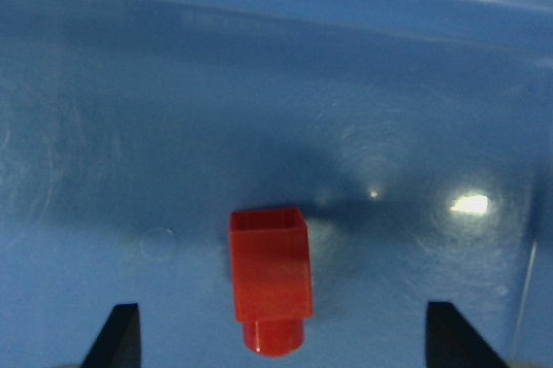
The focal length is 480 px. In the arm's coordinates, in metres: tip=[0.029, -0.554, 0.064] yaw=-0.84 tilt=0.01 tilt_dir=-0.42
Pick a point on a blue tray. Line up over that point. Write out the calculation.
Blue tray: pixel (134, 79)
Going straight down, the gripper lands at: (279, 280)
Gap right in the image: about -0.061 m
Gap up in the image: about 0.079 m
Image right, in the arm's axes = (cos(yaw), sin(yaw)) = (cos(-0.84), sin(-0.84)) = (0.667, -0.745)
Image up, in the arm's axes = (-sin(yaw), cos(yaw)) = (0.745, 0.667)
Move = gap right * image right + gap up * image up = -0.061 * (0.667, -0.745) + 0.079 * (0.745, 0.667) = (0.018, 0.098) m
Target = tip + move = (0.029, -0.554) + (0.018, 0.098) = (0.047, -0.456) m
Length of the move = sqrt(0.018^2 + 0.098^2) = 0.100 m
Lined up before moving (within 0.02 m)? 0.100 >= 0.02, so no
